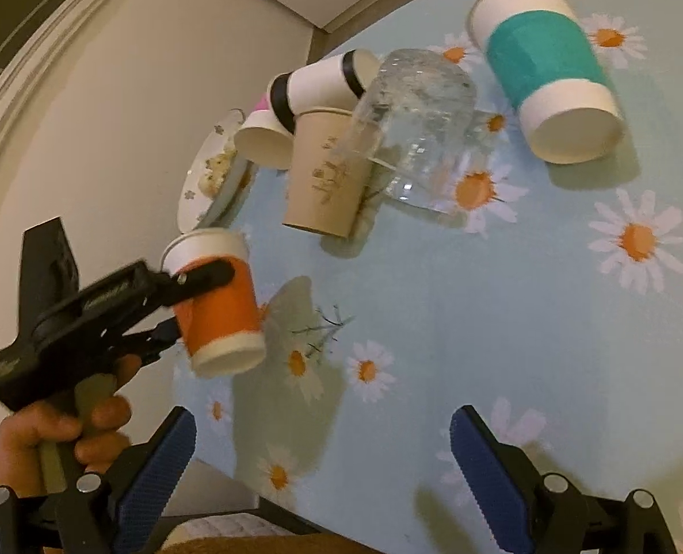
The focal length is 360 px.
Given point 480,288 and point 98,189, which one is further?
point 98,189

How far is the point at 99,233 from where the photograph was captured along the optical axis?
2.139 ft

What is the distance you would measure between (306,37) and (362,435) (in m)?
1.629

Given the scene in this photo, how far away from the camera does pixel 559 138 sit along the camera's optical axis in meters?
0.139

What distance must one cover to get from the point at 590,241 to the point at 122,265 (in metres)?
0.814

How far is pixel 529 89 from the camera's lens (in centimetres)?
13.2

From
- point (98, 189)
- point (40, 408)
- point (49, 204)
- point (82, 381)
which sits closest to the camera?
point (40, 408)

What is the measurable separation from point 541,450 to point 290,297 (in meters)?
0.234

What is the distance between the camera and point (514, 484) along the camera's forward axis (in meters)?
0.067

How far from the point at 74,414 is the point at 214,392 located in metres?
0.225

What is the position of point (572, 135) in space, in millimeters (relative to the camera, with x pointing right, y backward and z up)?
(111, -133, 71)

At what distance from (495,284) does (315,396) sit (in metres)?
0.154

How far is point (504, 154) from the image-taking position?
0.192 meters

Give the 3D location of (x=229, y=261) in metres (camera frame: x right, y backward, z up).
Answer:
(-0.074, -0.229, 0.011)

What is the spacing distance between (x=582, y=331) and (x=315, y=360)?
190 millimetres

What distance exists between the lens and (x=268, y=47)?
1.143 metres

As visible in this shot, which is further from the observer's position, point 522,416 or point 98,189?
point 98,189

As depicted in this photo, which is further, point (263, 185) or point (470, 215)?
point (263, 185)

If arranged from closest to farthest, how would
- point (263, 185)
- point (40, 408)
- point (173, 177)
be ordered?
point (40, 408) → point (263, 185) → point (173, 177)

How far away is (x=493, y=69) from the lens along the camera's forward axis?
15.8cm

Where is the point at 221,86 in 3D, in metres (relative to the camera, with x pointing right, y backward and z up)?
(-0.366, -0.962, 0.619)

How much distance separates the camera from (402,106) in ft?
0.654

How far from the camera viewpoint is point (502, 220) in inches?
7.29
